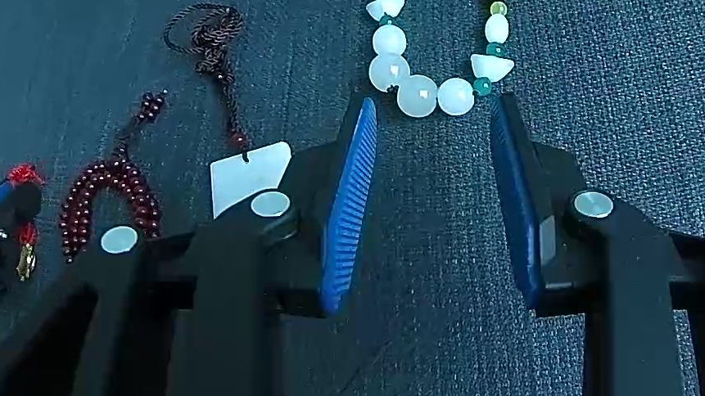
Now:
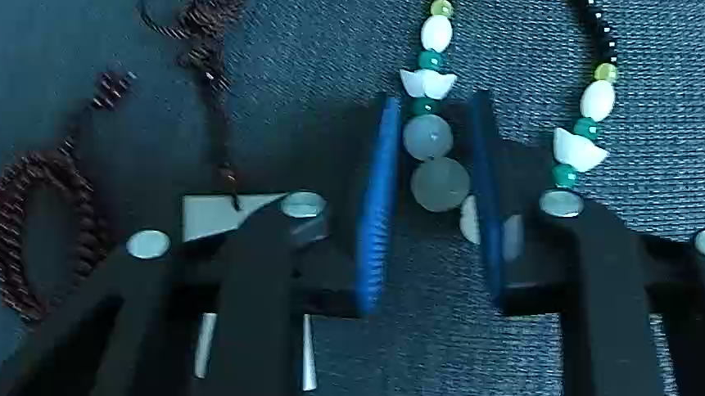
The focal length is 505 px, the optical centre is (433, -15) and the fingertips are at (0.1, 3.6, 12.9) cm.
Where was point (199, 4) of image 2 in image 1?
[207, 28]
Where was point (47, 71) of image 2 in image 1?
[97, 114]
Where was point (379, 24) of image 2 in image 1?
[333, 15]
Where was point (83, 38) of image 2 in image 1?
[123, 82]
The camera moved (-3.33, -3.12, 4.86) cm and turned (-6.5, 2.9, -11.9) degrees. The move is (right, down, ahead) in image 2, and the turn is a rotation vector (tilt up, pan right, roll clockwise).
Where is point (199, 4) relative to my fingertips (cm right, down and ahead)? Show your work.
Match in image 1: (207, 28)
Lens distortion: noticeable, but triangulation still works here
With the camera's turn undone = (207, 28) rotated by (6.5, -2.9, 11.9) degrees = (177, -80)
Disparity in y = -80 - 4 = -84 px
Pixels from centre = -80 - (-15) = -65 px
Depth = (focal length * move down - pixels from centre * move ahead) / disparity = (505 * (-3.12) - (-65) * 4.86) / (-84) = (-1575.6 - (-315.9)) / (-84) = -1259.7 / (-84) = 15.0 cm
Right of the camera: about -7.5 cm
Down from the camera: about 0.6 cm
Offset = (right, down, depth) - fingertips = (-7.5, 0.6, 15.0) - (0.1, 3.6, 12.9) = (-7.6, -3.0, 2.1) cm
Between the fingers? no
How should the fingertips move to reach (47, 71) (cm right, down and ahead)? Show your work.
Match in image 1: (97, 114)
Lens distortion: too large to triangulate
Depth: about 14.9 cm
Right of the camera: about -14.7 cm
Down from the camera: about 3.3 cm
Offset = (right, down, depth) - fingertips = (-14.7, 3.3, 14.9) - (0.1, 3.6, 12.9) = (-14.8, -0.3, 2.0) cm
Between the fingers? no
